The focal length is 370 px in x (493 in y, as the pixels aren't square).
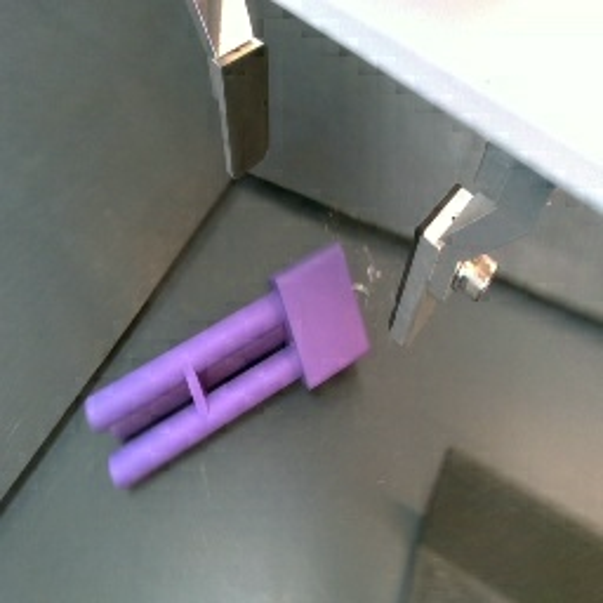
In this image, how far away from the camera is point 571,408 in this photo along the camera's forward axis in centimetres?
21.8

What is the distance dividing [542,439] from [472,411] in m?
0.039

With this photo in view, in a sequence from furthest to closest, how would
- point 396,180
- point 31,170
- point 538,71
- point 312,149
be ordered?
point 312,149
point 396,180
point 31,170
point 538,71

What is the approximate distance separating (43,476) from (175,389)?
0.091m

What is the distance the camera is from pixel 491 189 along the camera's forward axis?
9.9 centimetres

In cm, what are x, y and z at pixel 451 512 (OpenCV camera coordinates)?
(7.5, 7.5, 17.5)

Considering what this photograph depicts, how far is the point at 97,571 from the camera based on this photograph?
0.190m

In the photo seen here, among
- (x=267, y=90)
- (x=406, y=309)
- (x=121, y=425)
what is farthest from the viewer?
(x=121, y=425)

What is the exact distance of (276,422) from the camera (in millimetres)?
223

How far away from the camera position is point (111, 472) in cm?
19.3

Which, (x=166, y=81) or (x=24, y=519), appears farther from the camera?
(x=166, y=81)

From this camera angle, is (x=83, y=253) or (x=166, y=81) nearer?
(x=83, y=253)

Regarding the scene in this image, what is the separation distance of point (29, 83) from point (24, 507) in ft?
0.621

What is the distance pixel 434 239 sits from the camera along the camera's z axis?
0.370ft

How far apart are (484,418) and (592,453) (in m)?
0.057

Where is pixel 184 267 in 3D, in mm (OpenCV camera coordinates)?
(-84, -21, 283)

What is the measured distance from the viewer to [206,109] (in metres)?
0.305

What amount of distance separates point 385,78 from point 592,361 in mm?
199

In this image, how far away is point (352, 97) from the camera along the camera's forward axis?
28.1 centimetres

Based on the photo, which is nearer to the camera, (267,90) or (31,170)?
(267,90)

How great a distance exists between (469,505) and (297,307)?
0.111 m

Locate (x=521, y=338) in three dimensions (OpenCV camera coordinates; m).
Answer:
(0.150, 0.017, 0.242)

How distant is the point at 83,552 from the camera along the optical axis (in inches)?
7.64
